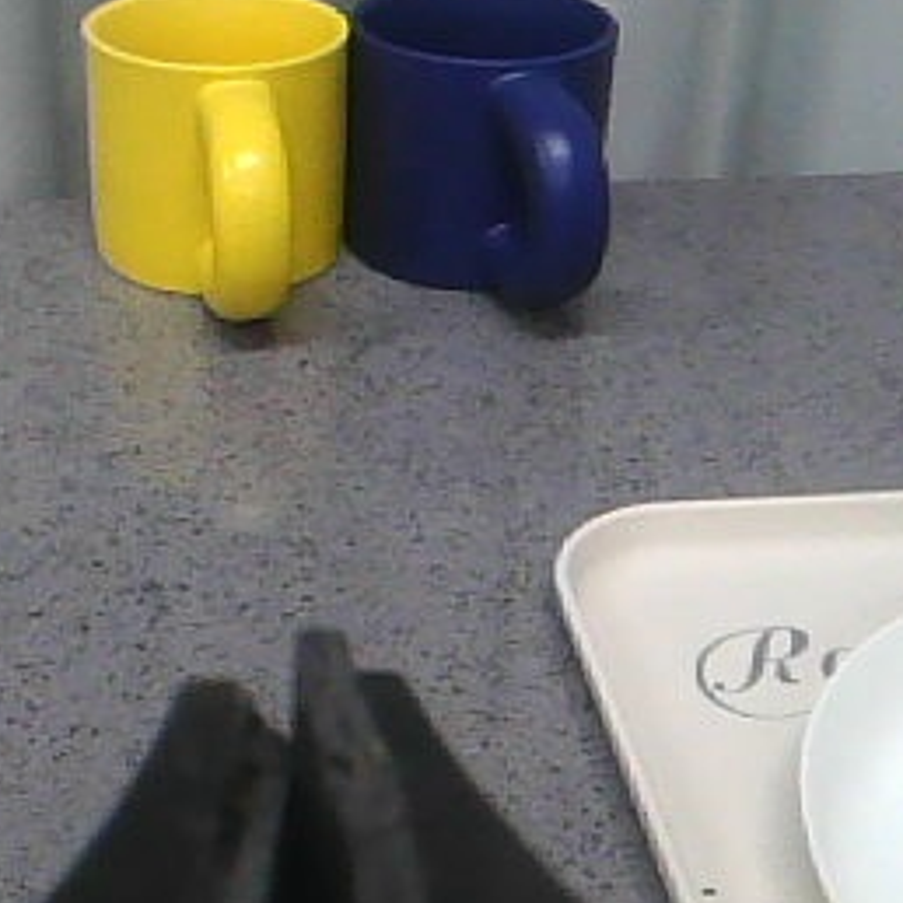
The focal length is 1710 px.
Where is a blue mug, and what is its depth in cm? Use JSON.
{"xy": [477, 75], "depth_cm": 53.5}
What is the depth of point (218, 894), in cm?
8.8
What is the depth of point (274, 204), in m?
0.52
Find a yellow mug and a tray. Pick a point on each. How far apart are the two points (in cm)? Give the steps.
Yellow mug: at (215, 82), depth ≈ 53.1 cm
Tray: at (712, 614), depth ≈ 42.0 cm
Difference in the image plane ≈ 19.6 cm
Depth difference = 53.1 − 42.0 = 11.1 cm
Distance = √(difference in the image plane² + depth difference²) = √(19.6² + 11.1²) = 22.5 cm
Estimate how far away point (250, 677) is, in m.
0.40
